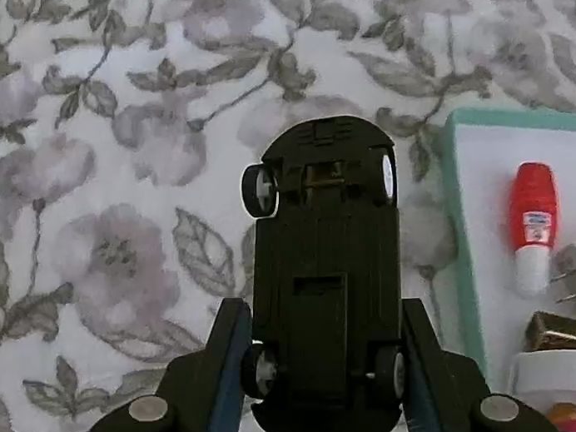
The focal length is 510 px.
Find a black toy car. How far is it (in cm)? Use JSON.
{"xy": [325, 364], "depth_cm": 10.0}
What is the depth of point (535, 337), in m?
0.226
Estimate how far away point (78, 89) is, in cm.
29.6
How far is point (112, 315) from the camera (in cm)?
23.2
